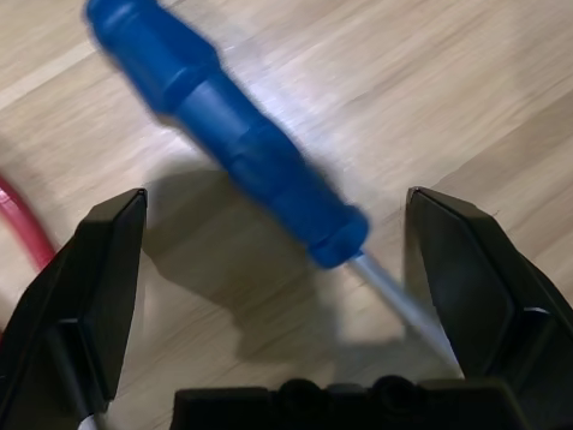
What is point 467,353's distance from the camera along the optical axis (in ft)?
0.336

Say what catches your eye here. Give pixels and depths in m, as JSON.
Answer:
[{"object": "small blue-handled screwdriver", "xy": [225, 131], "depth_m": 0.123}]

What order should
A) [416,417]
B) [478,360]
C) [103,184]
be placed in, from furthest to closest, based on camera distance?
[103,184]
[478,360]
[416,417]

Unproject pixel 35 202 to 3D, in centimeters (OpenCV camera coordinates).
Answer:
(-7.6, -0.4, 13.9)

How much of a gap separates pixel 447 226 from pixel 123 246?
0.076 metres

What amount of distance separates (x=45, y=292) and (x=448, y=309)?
0.283ft

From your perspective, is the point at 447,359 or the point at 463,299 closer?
the point at 463,299

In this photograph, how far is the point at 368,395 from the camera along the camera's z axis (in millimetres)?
64

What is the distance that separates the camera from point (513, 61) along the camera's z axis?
14.7 cm

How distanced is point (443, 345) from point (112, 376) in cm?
10.3

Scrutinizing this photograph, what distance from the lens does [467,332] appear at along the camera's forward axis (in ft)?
0.336

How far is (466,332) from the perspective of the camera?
0.338 feet

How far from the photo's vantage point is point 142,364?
148 millimetres

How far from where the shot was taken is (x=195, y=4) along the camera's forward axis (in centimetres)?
13.6

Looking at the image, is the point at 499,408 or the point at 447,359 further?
the point at 447,359

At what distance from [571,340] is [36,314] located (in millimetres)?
88

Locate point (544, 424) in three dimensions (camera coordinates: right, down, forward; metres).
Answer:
(0.045, 0.036, 0.085)

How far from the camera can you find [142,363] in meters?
0.148
